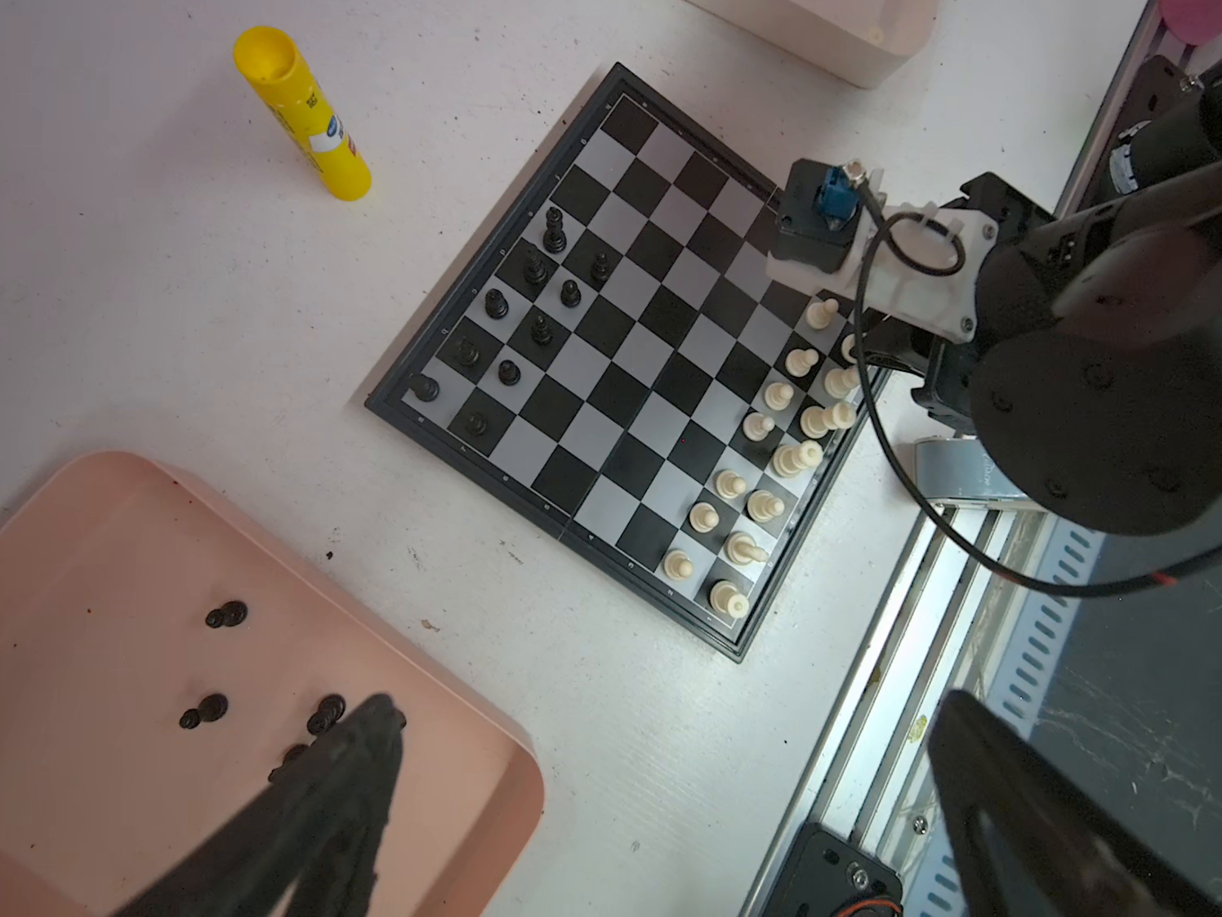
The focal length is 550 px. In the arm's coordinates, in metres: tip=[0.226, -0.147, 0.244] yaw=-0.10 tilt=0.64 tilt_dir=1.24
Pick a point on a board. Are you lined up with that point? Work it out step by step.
Board: at (639, 343)
Going straight down, the gripper lands at: (591, 578)
Offset right in the image ≈ 0.026 m
Offset up in the image ≈ 0.128 m
Image right, in the arm's axes = (cos(yaw), sin(yaw)) = (cos(-0.10), sin(-0.10)) = (0.995, -0.100)
Image up, in the arm's axes = (-sin(yaw), cos(yaw)) = (0.100, 0.995)
Move = offset right · image right + offset up · image up = 0.026 · (0.995, -0.100) + 0.128 · (0.100, 0.995) = (0.039, 0.125) m
New position = tip + move = (0.226, -0.147) + (0.039, 0.125) = (0.265, -0.022) m
Length of the move = √(0.039² + 0.125²) = 0.131 m
Lined up (within 0.02 m)? 0.131 ≥ 0.02, so no
